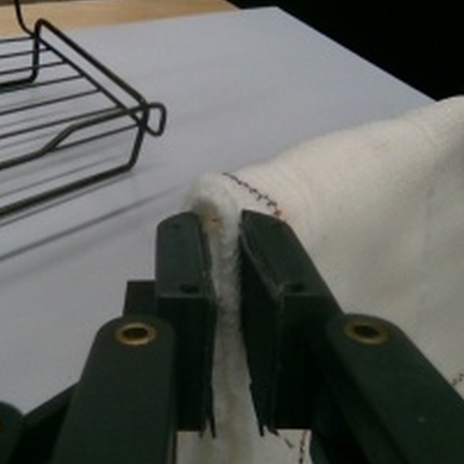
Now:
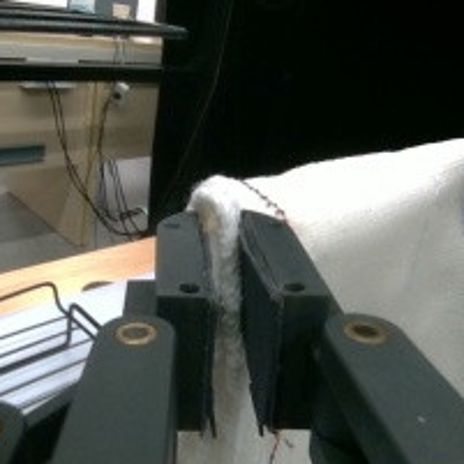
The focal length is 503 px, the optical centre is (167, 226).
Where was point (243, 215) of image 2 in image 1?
moved
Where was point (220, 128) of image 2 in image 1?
out of view
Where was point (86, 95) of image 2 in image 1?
out of view
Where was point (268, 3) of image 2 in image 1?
out of view
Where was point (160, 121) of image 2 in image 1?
out of view
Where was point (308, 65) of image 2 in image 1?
out of view
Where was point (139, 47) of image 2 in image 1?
out of view
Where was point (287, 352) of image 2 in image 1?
on the gripper
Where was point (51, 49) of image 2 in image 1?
out of view
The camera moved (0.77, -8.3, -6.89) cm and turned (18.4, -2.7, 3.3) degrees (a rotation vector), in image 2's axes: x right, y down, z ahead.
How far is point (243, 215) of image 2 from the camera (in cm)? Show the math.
Match in image 1: it moved, so can't triangulate
Estimated depth ≈ 10.5 cm
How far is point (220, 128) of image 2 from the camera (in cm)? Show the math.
Match in image 1: out of view, so can't triangulate
Estimated depth ≈ 153.5 cm
